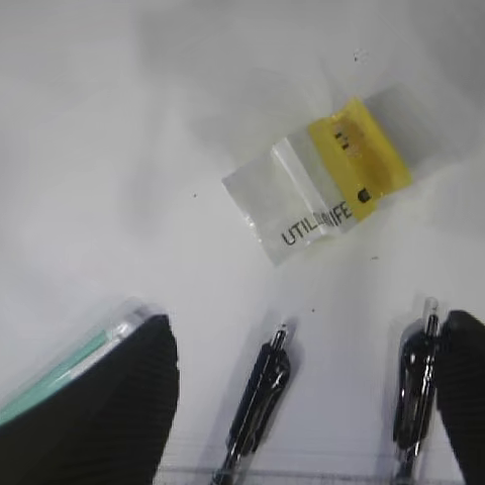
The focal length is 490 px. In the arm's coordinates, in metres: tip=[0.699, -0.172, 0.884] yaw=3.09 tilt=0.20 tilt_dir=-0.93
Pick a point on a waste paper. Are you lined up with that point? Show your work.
Waste paper: at (318, 181)
Spot straight below the gripper: (323, 240)
Error right in the image ≈ -0.001 m
Error up in the image ≈ 0.025 m
Image right, in the arm's axes = (cos(yaw), sin(yaw)) = (cos(3.09), sin(3.09)) = (-0.999, 0.052)
Image up, in the arm's axes = (-sin(yaw), cos(yaw)) = (-0.052, -0.999)
Move = error right × image right + error up × image up = -0.001 × (-0.999, 0.052) + 0.025 × (-0.052, -0.999) = (0.000, -0.025) m
Goal = tip + move = (0.699, -0.172) + (0.000, -0.025) = (0.699, -0.197) m
Length of the move = √(0.000² + (-0.025)²) = 0.025 m
Lined up (within 0.02 m)? 0.025 ≥ 0.02, so no
